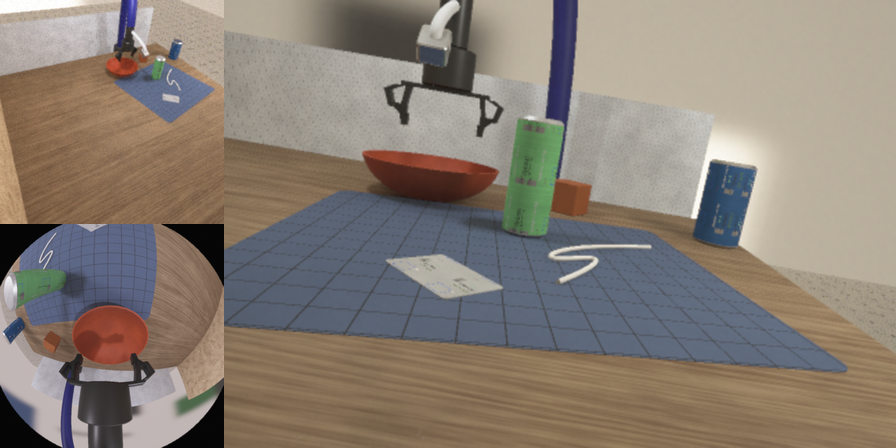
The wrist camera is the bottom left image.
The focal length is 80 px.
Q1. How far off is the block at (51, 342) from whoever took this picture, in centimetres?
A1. It's about 19.2 centimetres away.

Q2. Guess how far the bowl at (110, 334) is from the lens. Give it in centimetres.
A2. Roughly 22.2 centimetres.

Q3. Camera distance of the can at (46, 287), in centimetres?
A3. Close to 7.3 centimetres.

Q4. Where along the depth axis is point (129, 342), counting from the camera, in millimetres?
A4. 233 millimetres or so.

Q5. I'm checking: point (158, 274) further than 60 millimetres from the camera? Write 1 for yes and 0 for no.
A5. 1

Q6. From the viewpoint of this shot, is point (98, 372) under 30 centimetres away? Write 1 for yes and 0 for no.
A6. 0

